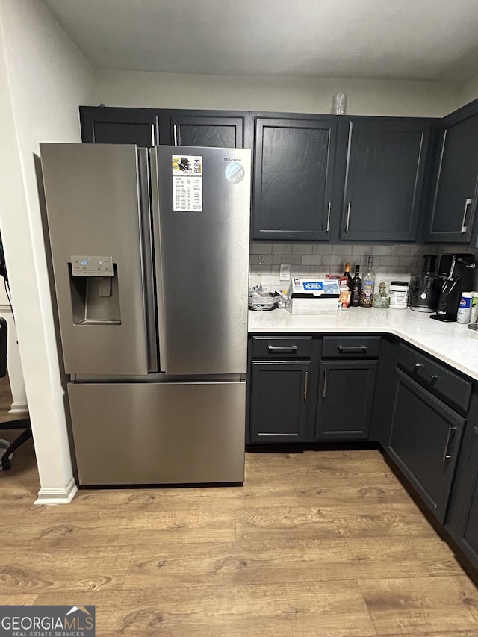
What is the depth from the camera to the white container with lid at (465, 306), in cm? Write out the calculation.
Edge pixels: (465, 291), (463, 324)
Real size across the line of sight: about 19.7 cm
Size in the image = sqrt((465 - 463)^2 + (324 - 291)^2) = 33 px
Focal length: about 320 px
Distance = focal length * real size / size in the image = 320 * 19.7 / 33 = 191.0 cm
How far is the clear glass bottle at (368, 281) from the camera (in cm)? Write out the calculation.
Edge pixels: (371, 254), (365, 307)
Real size across the line of sight: about 40.0 cm
Size in the image = sqrt((371 - 365)^2 + (307 - 254)^2) = 53 px
Distance = focal length * real size / size in the image = 320 * 40.0 / 53 = 241.5 cm
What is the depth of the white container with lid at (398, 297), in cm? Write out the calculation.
Edge pixels: (398, 280), (398, 309)
Real size across the line of sight: about 20.8 cm
Size in the image = 309 - 280 = 29 px
Distance = focal length * real size / size in the image = 320 * 20.8 / 29 = 229.5 cm
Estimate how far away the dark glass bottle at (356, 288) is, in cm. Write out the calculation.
Edge pixels: (357, 264), (354, 307)
Real size across the line of sight: about 32.0 cm
Size in the image = sqrt((357 - 354)^2 + (307 - 264)^2) = 43 px
Distance = focal length * real size / size in the image = 320 * 32.0 / 43 = 238.1 cm
